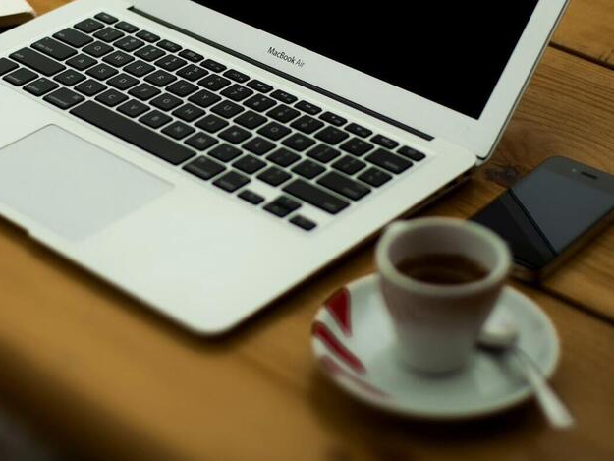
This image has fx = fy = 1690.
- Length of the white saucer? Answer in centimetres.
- Approximately 12.3 centimetres
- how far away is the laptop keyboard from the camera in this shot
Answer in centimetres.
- Approximately 102.2 centimetres
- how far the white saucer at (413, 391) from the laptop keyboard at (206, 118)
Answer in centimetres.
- Approximately 24.4 centimetres
